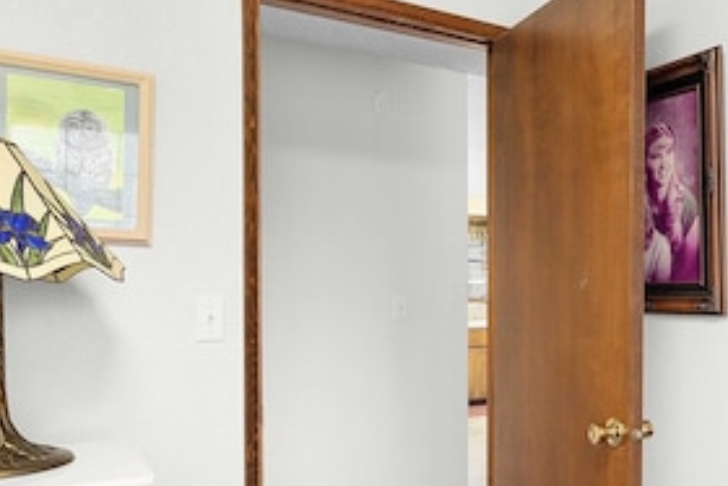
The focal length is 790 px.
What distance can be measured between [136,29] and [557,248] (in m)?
1.18

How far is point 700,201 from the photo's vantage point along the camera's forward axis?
197 centimetres

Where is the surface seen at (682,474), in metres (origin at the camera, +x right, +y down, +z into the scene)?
(0.87, 0.63, 2.01)

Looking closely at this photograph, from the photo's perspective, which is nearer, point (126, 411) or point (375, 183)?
point (126, 411)

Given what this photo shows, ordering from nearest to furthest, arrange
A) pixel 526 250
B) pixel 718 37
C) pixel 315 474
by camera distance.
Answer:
pixel 718 37 → pixel 526 250 → pixel 315 474

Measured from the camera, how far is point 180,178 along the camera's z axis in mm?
2151

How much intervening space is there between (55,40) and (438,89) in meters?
2.14

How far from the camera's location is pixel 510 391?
2.39 m

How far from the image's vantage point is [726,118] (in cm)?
191

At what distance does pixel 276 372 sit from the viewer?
3527mm

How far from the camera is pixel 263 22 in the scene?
3.34m

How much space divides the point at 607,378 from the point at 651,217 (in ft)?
1.85

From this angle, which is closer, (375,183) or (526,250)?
(526,250)

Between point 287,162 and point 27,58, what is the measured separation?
161 centimetres

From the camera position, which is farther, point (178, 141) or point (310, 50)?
point (310, 50)

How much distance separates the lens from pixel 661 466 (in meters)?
2.09

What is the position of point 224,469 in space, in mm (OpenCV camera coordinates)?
(-350, 597, 2148)

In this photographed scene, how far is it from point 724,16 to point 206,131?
53.4 inches

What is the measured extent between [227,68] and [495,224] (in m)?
0.92

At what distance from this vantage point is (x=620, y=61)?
1856mm

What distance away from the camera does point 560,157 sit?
6.97 feet

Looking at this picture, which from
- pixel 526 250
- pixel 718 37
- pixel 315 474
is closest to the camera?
pixel 718 37

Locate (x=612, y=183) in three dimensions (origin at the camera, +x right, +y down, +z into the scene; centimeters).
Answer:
(60, -15, 186)
